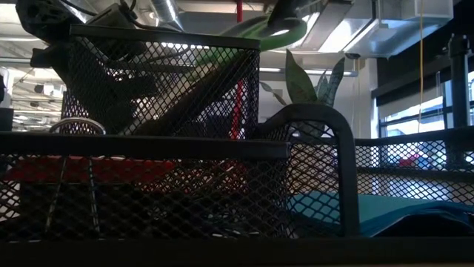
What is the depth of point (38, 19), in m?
0.331
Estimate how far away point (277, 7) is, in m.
0.190
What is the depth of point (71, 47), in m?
0.336
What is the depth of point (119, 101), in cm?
30.8
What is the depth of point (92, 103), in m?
0.351
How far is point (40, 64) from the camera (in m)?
0.344
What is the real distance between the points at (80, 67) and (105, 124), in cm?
10.8
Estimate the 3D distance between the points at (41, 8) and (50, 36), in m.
0.036
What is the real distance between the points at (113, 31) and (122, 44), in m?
0.019
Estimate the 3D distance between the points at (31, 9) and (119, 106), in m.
0.196
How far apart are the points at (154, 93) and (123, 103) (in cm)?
8.6
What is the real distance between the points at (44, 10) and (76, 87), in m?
0.109
